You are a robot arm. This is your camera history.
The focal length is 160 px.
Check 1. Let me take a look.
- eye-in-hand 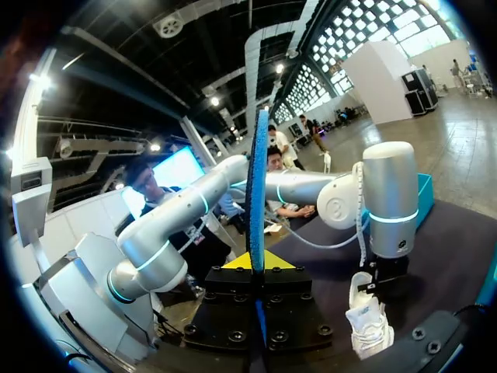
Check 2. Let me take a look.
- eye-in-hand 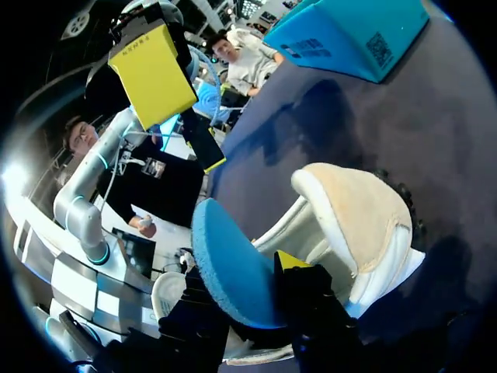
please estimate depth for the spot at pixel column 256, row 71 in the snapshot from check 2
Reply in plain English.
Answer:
About 1.11 m.
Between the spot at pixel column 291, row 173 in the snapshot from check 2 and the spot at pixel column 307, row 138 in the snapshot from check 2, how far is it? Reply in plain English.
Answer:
Best guess: 0.07 m.
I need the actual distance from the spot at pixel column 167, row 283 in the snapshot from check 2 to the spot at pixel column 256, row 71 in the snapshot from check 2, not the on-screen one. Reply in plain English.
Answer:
I'd say 1.49 m.
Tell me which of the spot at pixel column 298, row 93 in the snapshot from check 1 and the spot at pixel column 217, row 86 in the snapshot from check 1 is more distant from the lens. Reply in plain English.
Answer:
It would be the spot at pixel column 298, row 93 in the snapshot from check 1.
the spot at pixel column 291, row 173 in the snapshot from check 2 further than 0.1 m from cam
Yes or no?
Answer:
Yes.
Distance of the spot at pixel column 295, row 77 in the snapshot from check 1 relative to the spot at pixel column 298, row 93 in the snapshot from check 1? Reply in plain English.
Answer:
Best guess: 0.91 m.
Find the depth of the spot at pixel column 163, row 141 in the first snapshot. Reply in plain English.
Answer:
That's 6.01 m.
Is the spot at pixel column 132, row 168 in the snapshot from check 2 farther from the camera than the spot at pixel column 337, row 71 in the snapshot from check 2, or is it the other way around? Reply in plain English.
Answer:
The spot at pixel column 132, row 168 in the snapshot from check 2, it's more distant.
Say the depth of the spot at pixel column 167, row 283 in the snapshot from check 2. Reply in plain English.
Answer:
That's 0.08 m.
